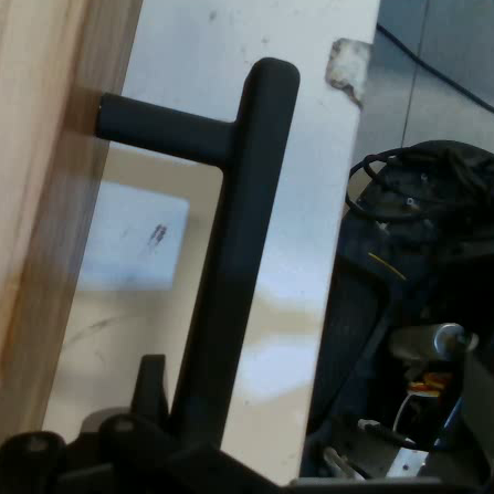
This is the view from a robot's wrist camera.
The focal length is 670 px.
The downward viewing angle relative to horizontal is 81 degrees.
